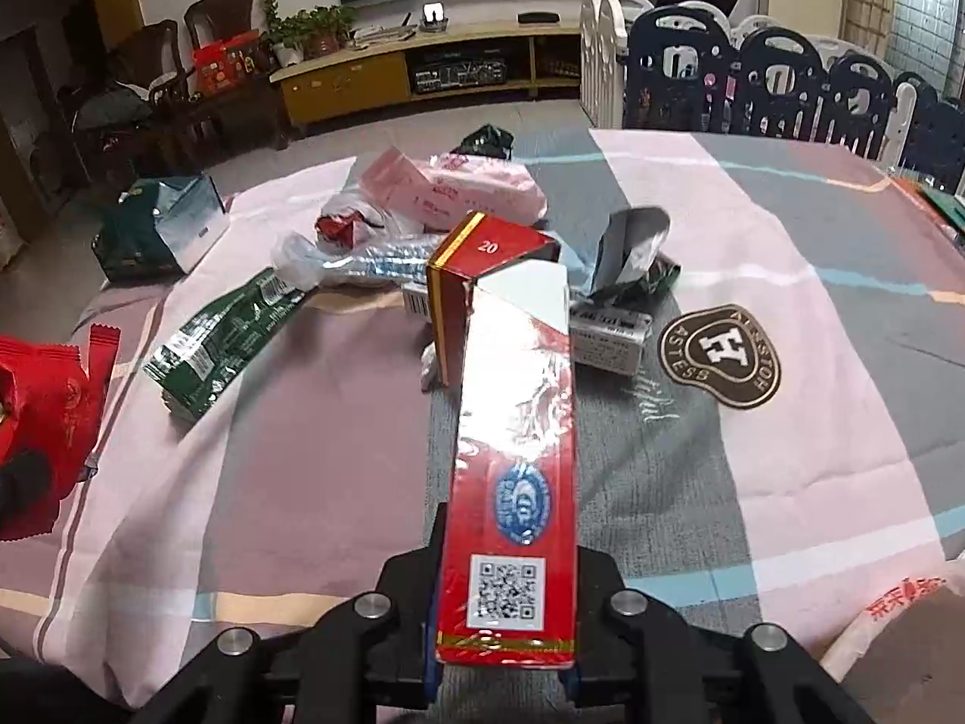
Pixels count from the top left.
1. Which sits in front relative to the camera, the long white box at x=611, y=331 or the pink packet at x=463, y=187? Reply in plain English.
Comparing how far the long white box at x=611, y=331 and the pink packet at x=463, y=187 are from the camera, the nearer is the long white box.
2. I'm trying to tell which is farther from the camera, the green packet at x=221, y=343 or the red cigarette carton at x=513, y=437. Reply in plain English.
Of the green packet at x=221, y=343 and the red cigarette carton at x=513, y=437, the one farther from the camera is the green packet.
